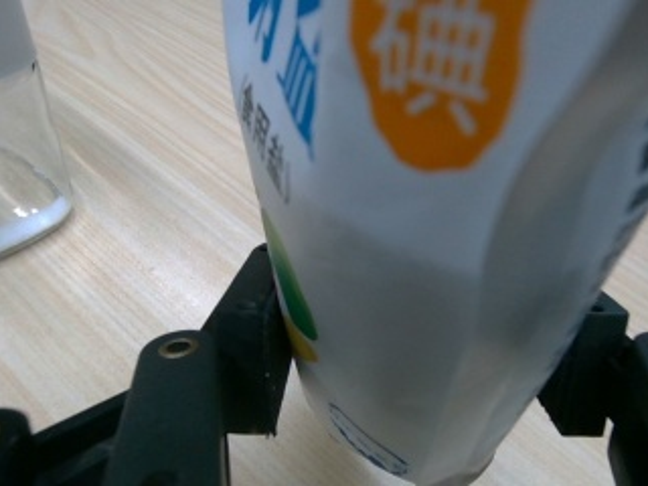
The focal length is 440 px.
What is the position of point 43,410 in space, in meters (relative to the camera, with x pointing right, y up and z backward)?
(-0.085, -0.051, -0.141)

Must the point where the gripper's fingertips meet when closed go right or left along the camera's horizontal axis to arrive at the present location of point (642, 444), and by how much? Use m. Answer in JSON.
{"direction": "right", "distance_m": 0.029}

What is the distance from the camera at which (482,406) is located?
65 mm

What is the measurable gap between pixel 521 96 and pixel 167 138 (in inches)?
9.24

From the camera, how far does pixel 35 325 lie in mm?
159

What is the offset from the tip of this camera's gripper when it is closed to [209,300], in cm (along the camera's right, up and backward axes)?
(-6.3, -1.7, -6.8)

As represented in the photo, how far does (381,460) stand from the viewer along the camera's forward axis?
0.080 meters

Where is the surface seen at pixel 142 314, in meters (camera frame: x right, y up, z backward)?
(-0.067, -0.027, -0.169)

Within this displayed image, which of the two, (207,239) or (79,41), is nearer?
(207,239)

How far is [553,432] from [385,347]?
14.9 centimetres

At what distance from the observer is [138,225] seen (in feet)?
0.650

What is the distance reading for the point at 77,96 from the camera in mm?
253

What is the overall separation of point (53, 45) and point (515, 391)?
0.326m

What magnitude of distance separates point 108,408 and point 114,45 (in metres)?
0.295

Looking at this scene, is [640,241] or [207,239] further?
[640,241]

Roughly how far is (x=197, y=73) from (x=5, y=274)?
0.587ft

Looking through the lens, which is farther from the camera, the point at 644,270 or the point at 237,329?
the point at 644,270

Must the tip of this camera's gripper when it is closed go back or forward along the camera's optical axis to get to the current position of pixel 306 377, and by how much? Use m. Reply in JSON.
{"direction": "back", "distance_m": 0.030}

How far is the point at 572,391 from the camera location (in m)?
0.074

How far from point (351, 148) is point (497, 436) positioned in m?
0.058

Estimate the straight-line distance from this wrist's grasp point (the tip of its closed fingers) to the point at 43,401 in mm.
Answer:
117

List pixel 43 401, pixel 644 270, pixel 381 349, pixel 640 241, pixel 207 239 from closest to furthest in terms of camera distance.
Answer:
pixel 381 349 → pixel 43 401 → pixel 207 239 → pixel 644 270 → pixel 640 241

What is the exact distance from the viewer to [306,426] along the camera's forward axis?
15.2cm

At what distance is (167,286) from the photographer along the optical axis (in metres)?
0.180

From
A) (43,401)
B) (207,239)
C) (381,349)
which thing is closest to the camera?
(381,349)

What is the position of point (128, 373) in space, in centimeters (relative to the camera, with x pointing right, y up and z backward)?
(-6.5, -4.4, -15.4)

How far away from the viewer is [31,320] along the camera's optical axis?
160 mm
